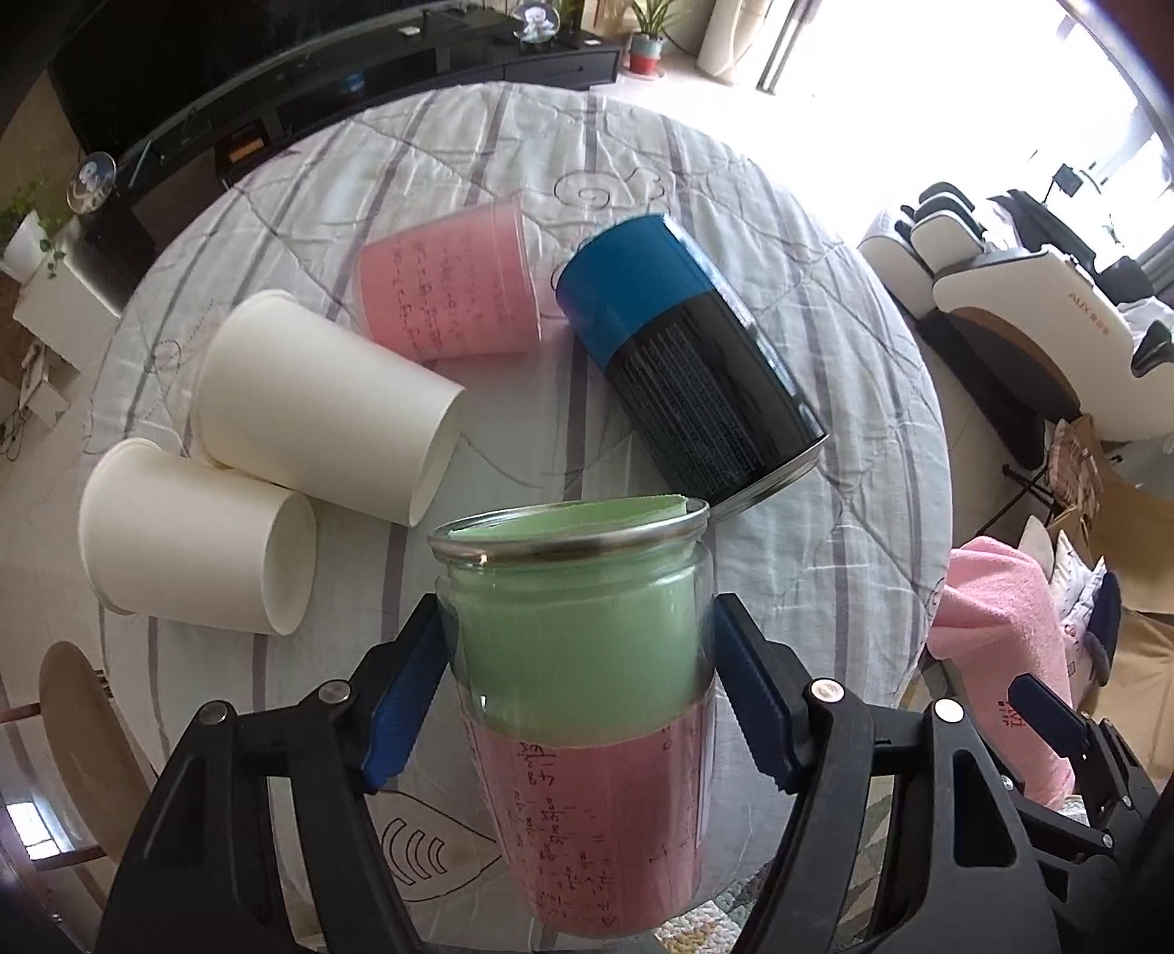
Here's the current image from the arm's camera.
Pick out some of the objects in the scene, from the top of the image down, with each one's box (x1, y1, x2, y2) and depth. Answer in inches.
pink plastic cup: [356, 196, 539, 362]; 5.7 in
blue and black can: [555, 215, 827, 519]; 5.4 in
white paper cup: [192, 291, 464, 526]; 4.6 in

